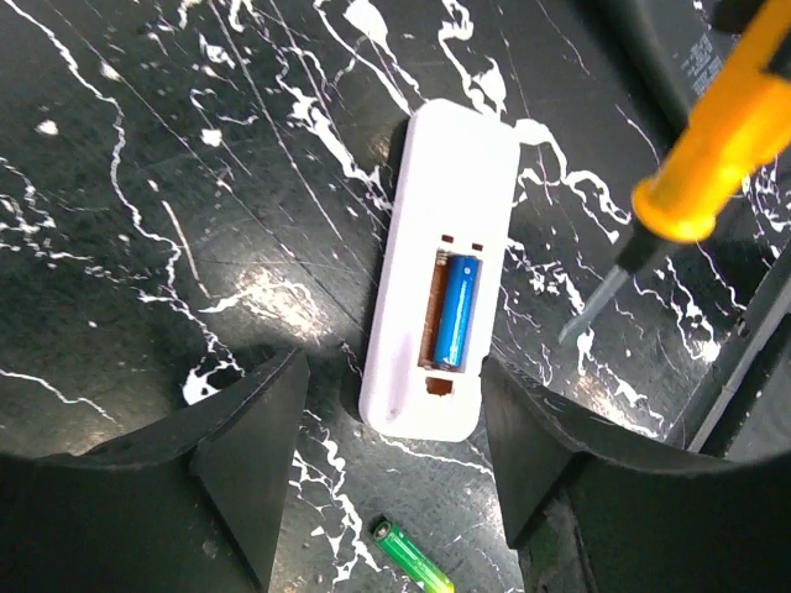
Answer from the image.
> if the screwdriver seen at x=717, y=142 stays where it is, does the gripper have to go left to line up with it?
no
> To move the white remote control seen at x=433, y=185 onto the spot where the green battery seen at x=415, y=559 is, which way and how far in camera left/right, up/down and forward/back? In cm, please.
0.6 left, 14.7 down, 0.5 forward
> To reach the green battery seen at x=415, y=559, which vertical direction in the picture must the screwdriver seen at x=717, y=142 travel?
down
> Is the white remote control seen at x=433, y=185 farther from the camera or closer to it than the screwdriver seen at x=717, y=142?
farther
